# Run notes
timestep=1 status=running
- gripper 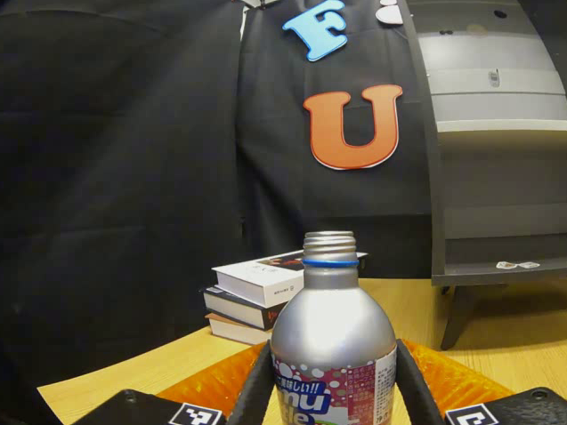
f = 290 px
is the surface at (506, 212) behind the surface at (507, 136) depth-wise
Yes.

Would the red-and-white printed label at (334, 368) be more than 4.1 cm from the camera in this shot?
Yes.

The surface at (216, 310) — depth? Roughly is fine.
47 cm.

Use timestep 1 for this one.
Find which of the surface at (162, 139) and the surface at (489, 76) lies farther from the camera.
The surface at (162, 139).

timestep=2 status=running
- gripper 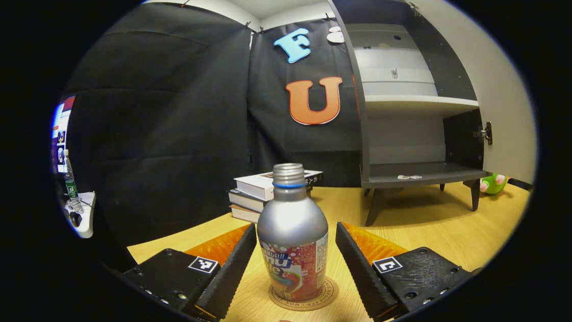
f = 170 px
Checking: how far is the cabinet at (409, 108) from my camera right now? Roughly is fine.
30 cm.

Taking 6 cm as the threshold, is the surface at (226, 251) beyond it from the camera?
Yes.

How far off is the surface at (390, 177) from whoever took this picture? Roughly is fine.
33 cm.

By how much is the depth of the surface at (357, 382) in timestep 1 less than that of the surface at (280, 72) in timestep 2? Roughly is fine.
74 cm.

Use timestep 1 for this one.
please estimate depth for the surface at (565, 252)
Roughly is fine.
26 cm.

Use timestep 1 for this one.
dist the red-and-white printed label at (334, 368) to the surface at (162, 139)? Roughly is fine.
84 cm.

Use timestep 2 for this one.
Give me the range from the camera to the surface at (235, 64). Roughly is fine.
78 cm.

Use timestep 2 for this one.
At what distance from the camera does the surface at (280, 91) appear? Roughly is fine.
84 cm.

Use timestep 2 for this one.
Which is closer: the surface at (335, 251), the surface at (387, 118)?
The surface at (335, 251).

